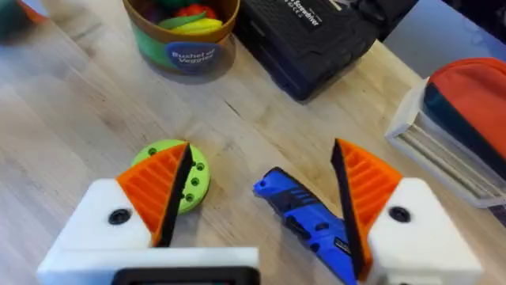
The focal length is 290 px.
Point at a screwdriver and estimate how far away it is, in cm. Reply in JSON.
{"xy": [304, 222], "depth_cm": 33.4}
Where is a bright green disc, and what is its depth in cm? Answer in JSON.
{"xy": [202, 179], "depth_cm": 33.9}
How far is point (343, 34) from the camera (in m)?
0.433
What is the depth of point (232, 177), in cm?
36.9
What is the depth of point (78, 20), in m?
0.399
